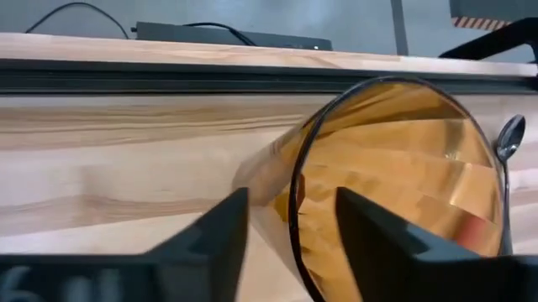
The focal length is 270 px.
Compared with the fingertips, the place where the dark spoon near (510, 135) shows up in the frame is higher.
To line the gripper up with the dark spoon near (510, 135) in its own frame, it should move 28.2 cm right and 3.6 cm down.
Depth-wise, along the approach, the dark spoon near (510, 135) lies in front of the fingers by 22.0 cm.
